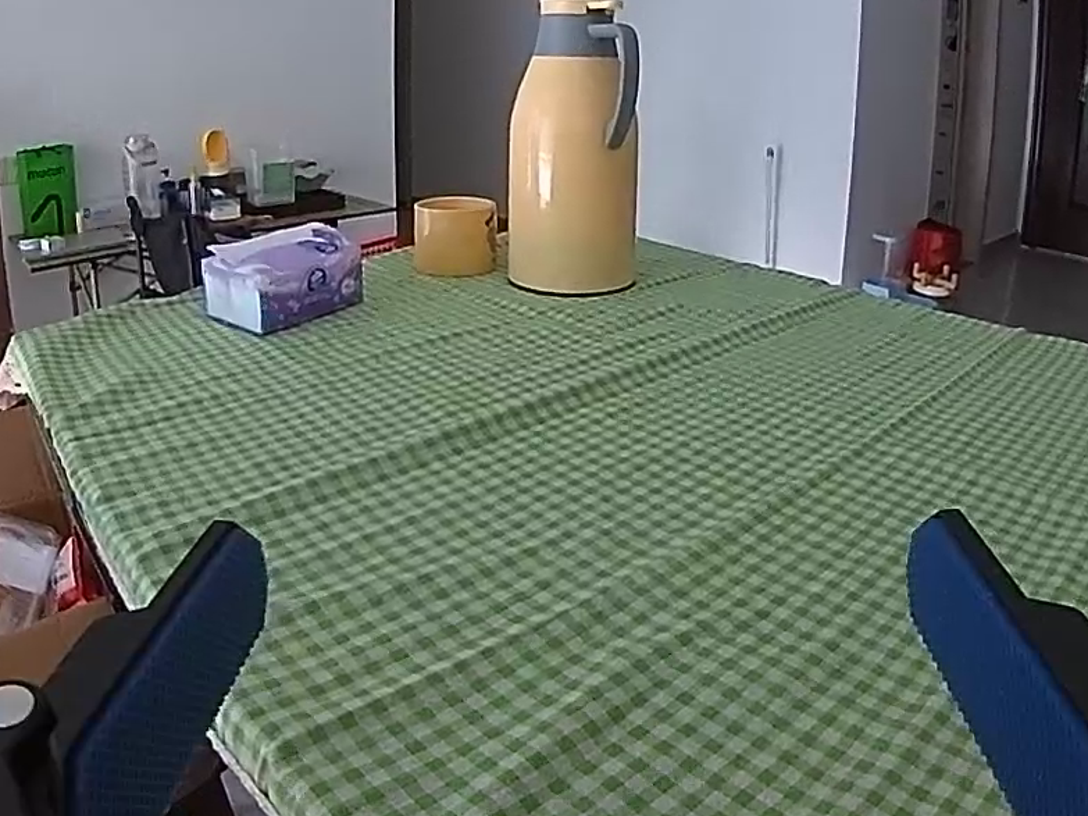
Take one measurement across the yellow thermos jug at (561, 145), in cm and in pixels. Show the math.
True size ≈ 14.1 cm
Edge pixels: (506, 144), (639, 147)
Size in the image = √((639 - 506)² + (147 - 144)²) = 133 px
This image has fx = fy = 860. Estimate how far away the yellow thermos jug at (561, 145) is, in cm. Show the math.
Distance = focal length · true size / size in the image = 860 · 14.1 / 133 = 91.2 cm
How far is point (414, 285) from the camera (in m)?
0.925
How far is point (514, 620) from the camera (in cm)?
38.4
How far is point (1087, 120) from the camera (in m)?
4.377
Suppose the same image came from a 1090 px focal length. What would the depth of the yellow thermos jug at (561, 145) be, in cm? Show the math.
Distance = focal length · true size / size in the image = 1090 · 14.1 / 133 = 115.6 cm
